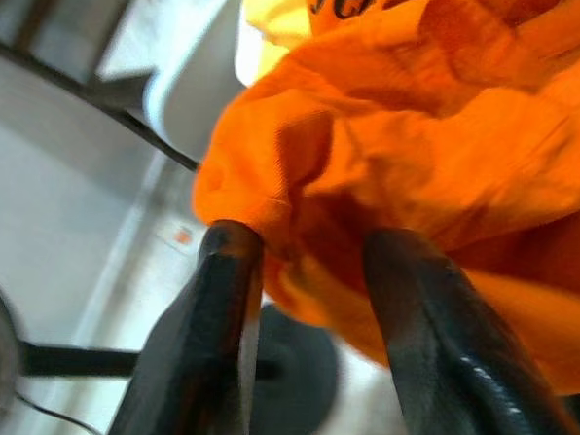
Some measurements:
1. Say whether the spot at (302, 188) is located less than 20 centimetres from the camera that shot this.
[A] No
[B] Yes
B
